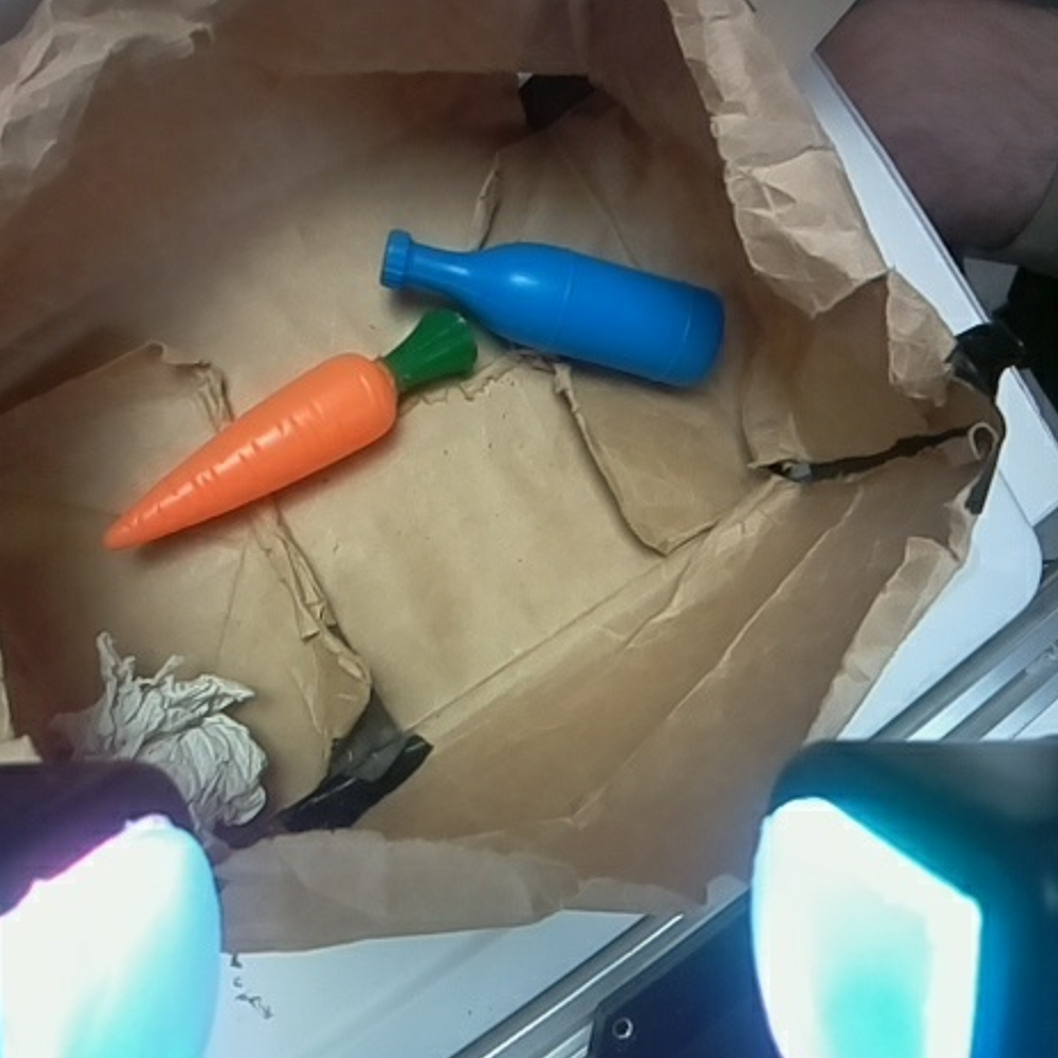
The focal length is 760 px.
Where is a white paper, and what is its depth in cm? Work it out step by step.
Pixel: (179, 732)
Opposite edges: (94, 705), (263, 775)
Apparent size = √((263 - 94)² + (775 - 705)²) = 183 px
Real size ≈ 4.9 cm
Distance from the camera = focal length · real size / apparent size = 760 · 4.9 / 183 = 20.3 cm
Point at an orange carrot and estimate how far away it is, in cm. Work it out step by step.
Pixel: (259, 449)
Opposite edges: (117, 519), (473, 341)
Apparent size = √((473 - 117)² + (519 - 341)²) = 398 px
Real size ≈ 12.2 cm
Distance from the camera = focal length · real size / apparent size = 760 · 12.2 / 398 = 23.3 cm
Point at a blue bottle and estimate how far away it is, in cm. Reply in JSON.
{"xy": [565, 302], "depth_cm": 23.4}
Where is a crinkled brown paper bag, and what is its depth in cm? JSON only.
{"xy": [839, 563], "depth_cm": 17.0}
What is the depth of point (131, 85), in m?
0.162
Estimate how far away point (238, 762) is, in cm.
20.6
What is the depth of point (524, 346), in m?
0.255
